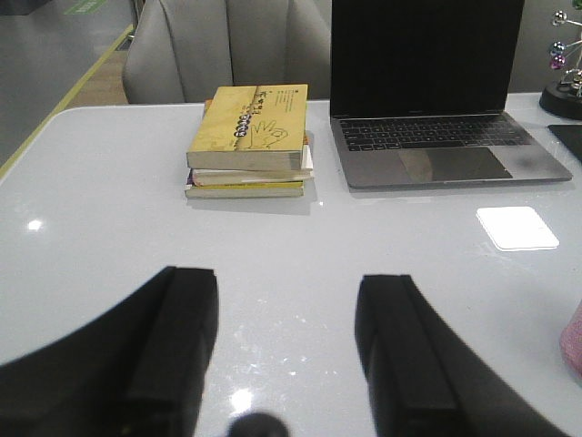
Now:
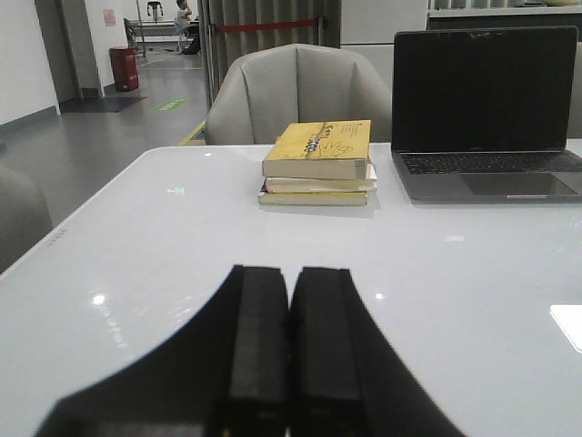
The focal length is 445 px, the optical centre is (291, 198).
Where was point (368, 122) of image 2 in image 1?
[305, 88]
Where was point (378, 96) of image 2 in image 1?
[317, 37]
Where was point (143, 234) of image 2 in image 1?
[53, 249]
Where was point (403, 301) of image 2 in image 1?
[337, 335]
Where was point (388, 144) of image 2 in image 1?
[327, 103]
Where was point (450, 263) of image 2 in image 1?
hidden
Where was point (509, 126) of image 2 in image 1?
[451, 88]
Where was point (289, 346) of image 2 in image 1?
on the gripper
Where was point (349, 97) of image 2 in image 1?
[286, 38]
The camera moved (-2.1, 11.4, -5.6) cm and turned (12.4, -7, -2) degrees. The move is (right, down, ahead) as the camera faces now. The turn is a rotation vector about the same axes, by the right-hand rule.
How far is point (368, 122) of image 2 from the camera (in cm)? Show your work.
Match in image 1: (305, 88)
Lens distortion: small
Corrected for the turn = (305, 88) rotated by (-12.4, 7, 2) degrees = (361, 187)
Parallax in y = 187 - 122 = 65 px
Pixels from centre = 187 - 198 = -11 px
Depth = (focal length * move down - pixels from centre * move ahead) / parallax = (445 * 11.4 - (-11) * (-5.6)) / 65 = (5073 - 61.6) / 65 = 5011.4 / 65 = 77.1 cm
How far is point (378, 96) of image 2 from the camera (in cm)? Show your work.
Match in image 1: (317, 37)
Lens distortion: small
Corrected for the turn = (317, 37) rotated by (-12.4, 7, 2) degrees = (373, 140)
Parallax in y = 140 - 96 = 44 px
Pixels from centre = 140 - 198 = -58 px
Depth = (focal length * move down - pixels from centre * move ahead) / parallax = (445 * 11.4 - (-58) * (-5.6)) / 44 = (5073 - 324.8) / 44 = 4748.2 / 44 = 107.9 cm
